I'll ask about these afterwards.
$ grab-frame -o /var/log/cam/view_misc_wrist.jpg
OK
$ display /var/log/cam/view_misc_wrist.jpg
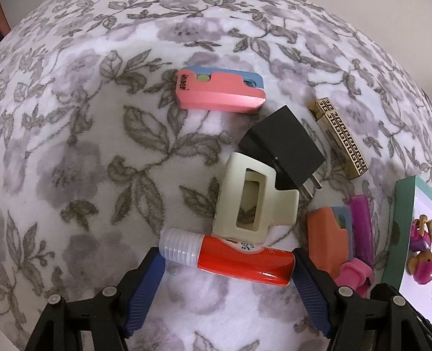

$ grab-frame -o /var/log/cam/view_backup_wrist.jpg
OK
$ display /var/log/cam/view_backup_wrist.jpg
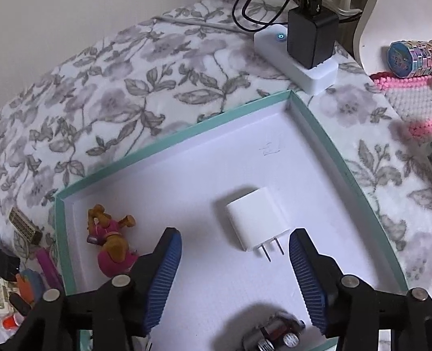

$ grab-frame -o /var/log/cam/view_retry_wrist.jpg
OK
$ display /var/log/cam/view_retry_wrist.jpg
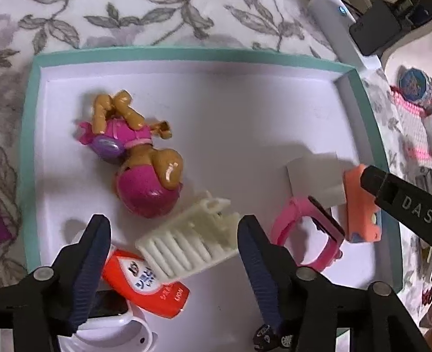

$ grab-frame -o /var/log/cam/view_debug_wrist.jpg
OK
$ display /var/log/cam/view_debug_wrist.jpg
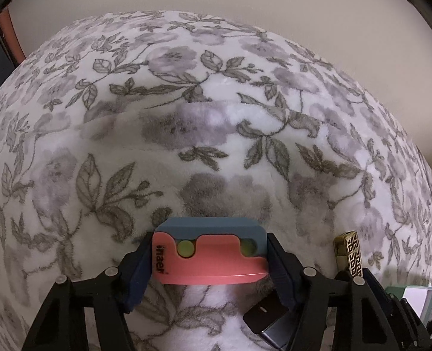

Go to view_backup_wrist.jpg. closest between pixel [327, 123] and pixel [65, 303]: Pixel [65, 303].
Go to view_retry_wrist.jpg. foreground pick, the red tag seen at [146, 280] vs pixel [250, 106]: The red tag seen at [146, 280].
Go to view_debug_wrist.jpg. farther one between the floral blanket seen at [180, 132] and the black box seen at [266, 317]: The floral blanket.
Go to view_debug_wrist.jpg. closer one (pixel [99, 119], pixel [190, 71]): Pixel [99, 119].
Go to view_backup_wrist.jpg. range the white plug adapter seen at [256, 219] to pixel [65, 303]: 16 centimetres.
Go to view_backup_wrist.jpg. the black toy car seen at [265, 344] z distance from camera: 15 centimetres.
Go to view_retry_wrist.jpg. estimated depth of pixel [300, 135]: 24 centimetres.
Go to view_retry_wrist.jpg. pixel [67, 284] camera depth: 7 centimetres.
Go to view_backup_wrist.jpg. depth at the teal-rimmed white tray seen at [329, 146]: 22 centimetres.
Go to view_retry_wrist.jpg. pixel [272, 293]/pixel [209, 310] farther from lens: Pixel [209, 310].
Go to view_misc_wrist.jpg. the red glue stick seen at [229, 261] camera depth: 10 centimetres.
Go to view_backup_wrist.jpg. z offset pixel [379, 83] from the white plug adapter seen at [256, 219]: 7 centimetres.
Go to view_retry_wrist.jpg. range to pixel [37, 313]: 5 centimetres.
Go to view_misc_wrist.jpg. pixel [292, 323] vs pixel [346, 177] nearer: Pixel [292, 323].
